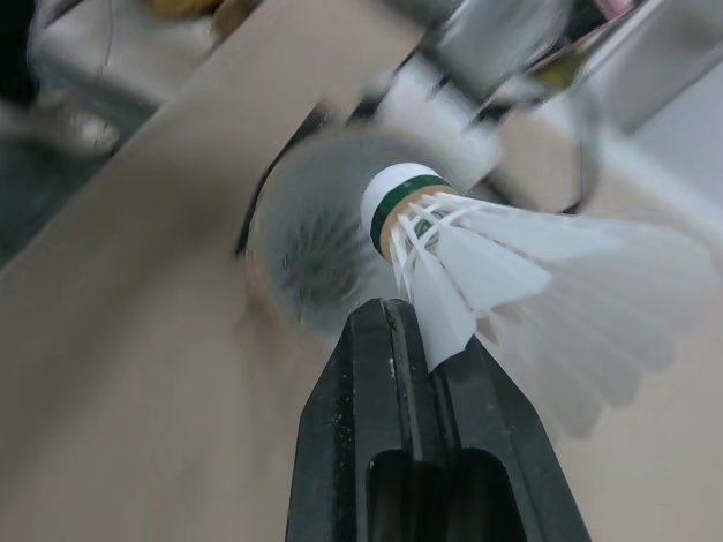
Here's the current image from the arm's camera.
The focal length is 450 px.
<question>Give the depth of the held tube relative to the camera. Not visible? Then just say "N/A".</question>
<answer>N/A</answer>
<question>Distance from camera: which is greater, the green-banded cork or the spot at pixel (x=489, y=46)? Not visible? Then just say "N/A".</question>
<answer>the spot at pixel (x=489, y=46)</answer>
